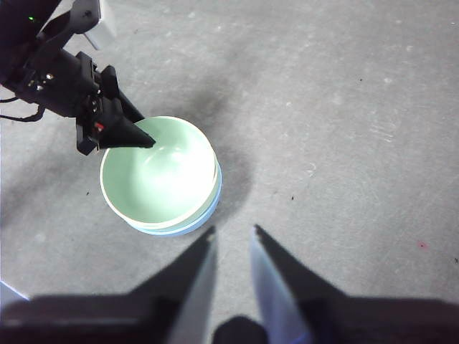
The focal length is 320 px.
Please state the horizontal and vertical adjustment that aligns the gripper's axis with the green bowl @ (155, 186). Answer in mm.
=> Shift 105 millimeters left and 103 millimeters down.
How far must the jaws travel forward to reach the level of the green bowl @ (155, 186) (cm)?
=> 27.8 centimeters or so.
